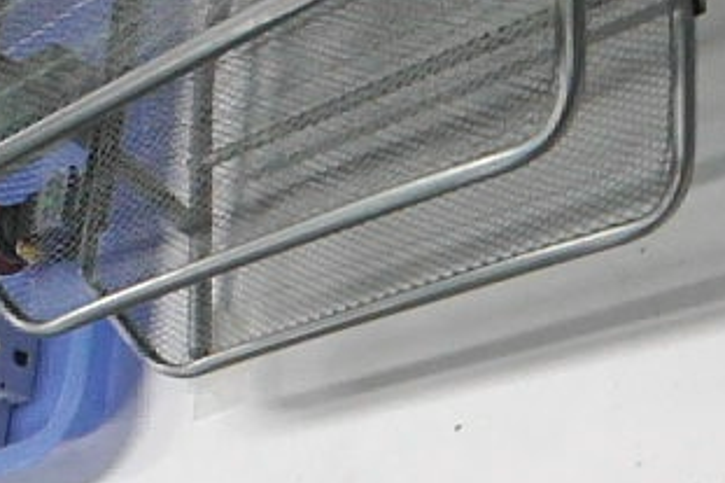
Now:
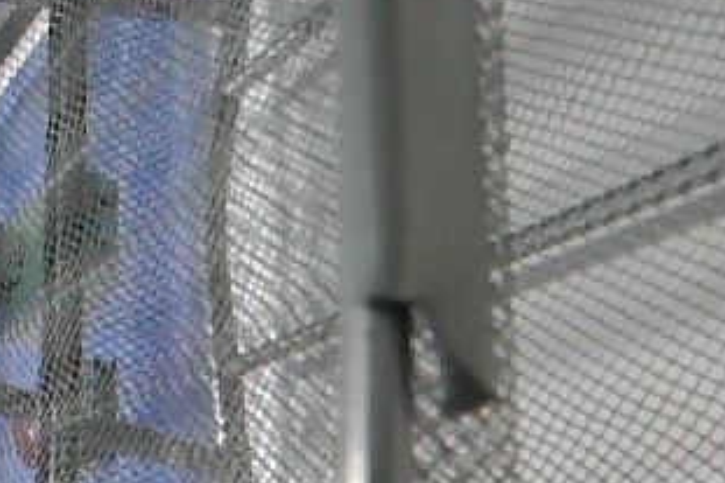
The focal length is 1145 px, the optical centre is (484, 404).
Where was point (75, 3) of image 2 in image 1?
out of view
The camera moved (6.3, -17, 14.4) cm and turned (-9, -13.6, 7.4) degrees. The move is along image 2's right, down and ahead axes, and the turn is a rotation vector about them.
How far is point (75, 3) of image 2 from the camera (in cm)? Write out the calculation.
Same point in image 1: out of view, so can't triangulate
Depth by eye: about 27.3 cm
